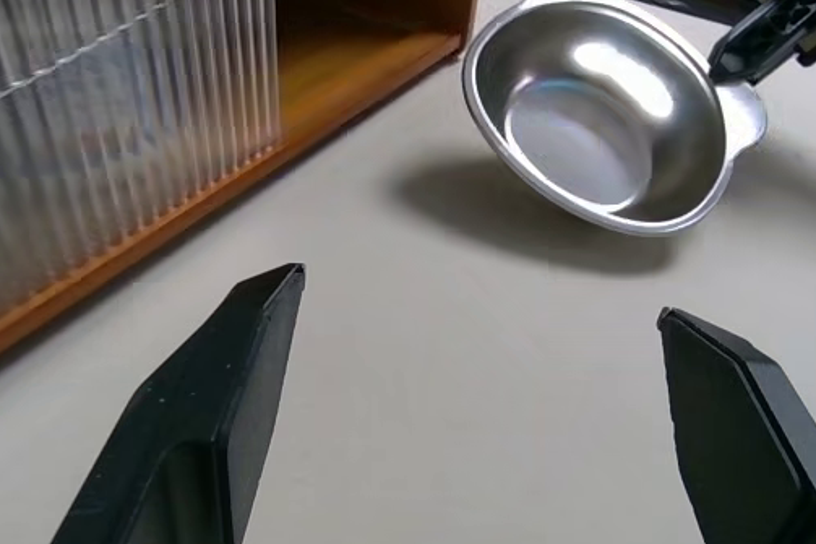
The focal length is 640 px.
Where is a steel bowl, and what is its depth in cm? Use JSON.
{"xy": [591, 98], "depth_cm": 34.8}
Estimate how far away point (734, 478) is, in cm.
8.5
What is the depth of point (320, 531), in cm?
19.5
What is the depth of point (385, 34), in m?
0.448
